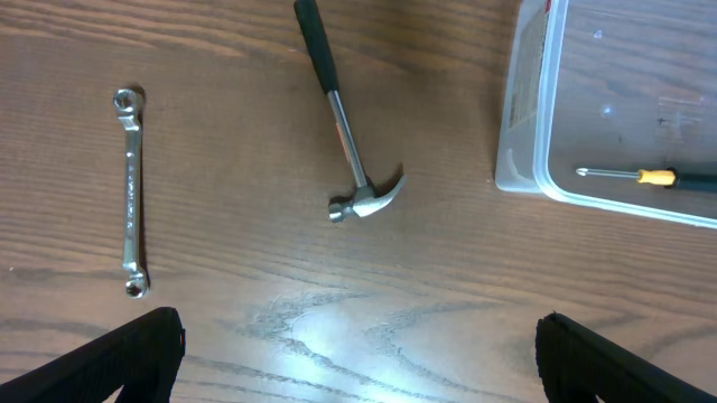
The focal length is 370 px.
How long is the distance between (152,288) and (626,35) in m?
0.444

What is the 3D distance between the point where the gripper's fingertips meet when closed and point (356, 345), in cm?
21.3

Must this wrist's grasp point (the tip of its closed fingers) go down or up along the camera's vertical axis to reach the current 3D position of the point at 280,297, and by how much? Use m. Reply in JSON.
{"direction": "down", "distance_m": 0.043}

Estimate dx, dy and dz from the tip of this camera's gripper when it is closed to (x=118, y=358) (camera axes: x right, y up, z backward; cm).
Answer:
(-4.8, 0.2, 2.3)

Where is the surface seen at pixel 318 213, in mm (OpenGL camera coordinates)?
(-34, -9, -296)

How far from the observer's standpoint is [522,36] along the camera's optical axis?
276 millimetres

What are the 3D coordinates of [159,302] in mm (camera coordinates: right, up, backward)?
(-162, -81, -291)

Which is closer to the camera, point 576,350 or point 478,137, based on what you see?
point 576,350

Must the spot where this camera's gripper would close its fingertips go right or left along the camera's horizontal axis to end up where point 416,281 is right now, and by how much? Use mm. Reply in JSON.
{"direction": "right", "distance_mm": 46}

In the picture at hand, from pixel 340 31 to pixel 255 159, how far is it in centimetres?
12.6

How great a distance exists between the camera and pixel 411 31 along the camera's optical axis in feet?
0.989

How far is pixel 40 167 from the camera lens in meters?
0.293

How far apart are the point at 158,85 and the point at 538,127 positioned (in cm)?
28.7

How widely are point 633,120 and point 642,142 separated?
20 millimetres

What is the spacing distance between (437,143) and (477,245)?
90 mm

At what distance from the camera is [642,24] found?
0.303 metres

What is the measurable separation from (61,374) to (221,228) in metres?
0.242

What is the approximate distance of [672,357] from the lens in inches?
11.62

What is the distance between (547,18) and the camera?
0.678ft

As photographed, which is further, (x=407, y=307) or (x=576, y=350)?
(x=407, y=307)

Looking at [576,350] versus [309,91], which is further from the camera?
[309,91]

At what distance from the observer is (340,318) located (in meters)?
0.293

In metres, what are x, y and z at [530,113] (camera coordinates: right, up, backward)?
(0.103, 0.054, -0.220)

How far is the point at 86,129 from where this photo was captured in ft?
0.967

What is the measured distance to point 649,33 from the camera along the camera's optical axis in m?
0.303
